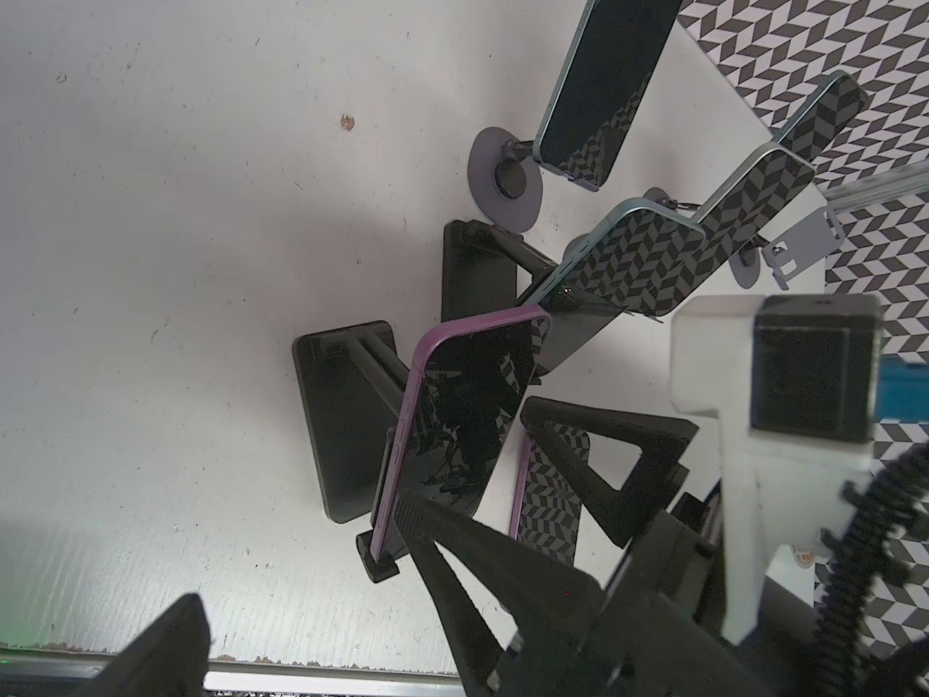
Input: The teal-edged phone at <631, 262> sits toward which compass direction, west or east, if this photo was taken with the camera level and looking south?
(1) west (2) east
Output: 1
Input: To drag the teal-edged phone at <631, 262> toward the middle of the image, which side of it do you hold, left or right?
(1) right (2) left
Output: 2
